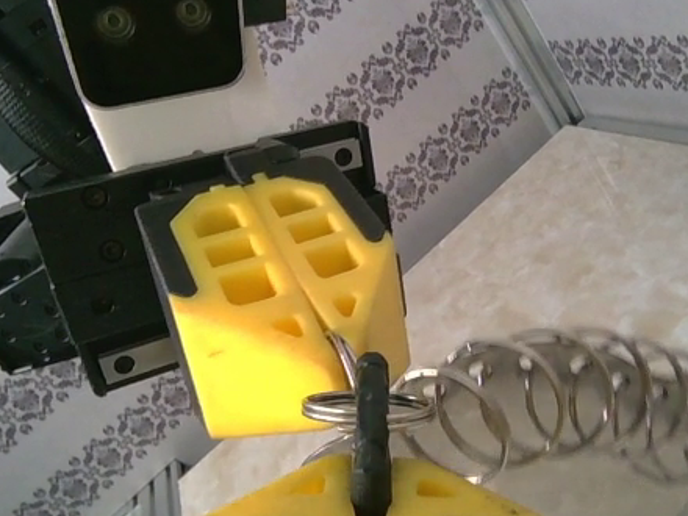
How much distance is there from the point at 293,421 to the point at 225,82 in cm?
9.2

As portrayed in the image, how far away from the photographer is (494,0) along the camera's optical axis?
2.555 feet

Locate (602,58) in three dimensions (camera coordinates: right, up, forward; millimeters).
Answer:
(311, 240, 724)

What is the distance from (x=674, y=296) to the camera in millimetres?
511

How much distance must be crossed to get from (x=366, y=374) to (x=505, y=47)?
0.82 meters

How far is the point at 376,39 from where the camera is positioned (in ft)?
2.52

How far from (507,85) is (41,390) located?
2.376 feet

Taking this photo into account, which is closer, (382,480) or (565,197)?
(382,480)

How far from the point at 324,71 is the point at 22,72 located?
57.9 centimetres

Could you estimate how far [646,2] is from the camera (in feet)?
1.98

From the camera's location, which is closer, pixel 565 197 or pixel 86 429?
pixel 565 197

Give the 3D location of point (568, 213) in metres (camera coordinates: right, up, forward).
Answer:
(0.254, 0.050, 0.685)

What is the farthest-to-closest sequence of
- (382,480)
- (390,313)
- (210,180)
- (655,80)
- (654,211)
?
(655,80) > (654,211) > (210,180) > (390,313) > (382,480)

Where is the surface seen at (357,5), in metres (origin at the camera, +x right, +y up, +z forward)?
(0.017, 0.308, 0.749)

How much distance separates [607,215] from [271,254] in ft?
1.92

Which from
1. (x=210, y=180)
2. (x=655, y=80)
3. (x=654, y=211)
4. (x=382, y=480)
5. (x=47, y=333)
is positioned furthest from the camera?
(x=655, y=80)

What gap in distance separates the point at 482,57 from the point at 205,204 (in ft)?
2.45

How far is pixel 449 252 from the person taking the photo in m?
0.79

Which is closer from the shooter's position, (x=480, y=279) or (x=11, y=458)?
(x=480, y=279)

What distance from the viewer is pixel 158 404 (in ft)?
2.69

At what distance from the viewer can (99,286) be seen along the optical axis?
0.17 m

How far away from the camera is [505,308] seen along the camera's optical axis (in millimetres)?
638

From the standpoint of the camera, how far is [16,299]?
25.6 cm
